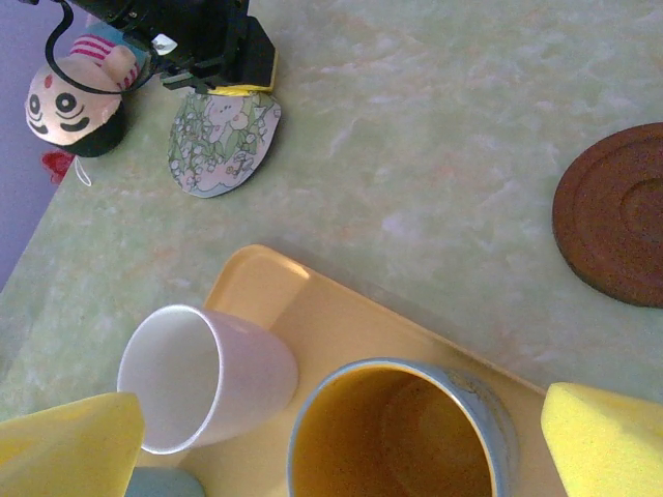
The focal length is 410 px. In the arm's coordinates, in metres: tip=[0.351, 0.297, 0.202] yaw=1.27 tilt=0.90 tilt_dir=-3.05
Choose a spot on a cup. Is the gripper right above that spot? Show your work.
Cup: pixel (399, 435)
Going straight down, the gripper lands at: (474, 403)
Error right in the image ≈ -0.047 m
Error up in the image ≈ -0.018 m
Image right, in the arm's axes = (cos(yaw), sin(yaw)) = (cos(1.27), sin(1.27)) = (0.296, 0.955)
Image up, in the arm's axes = (-sin(yaw), cos(yaw)) = (-0.955, 0.296)
Move = error right · image right + error up · image up = -0.047 · (0.296, 0.955) + (-0.018) · (-0.955, 0.296) = (0.003, -0.050) m
Target = tip + move = (0.351, 0.297) + (0.003, -0.050) = (0.354, 0.247) m
Length of the move = √(0.003² + (-0.050)²) = 0.050 m
Lined up (within 0.02 m)? 0.050 ≥ 0.02, so no
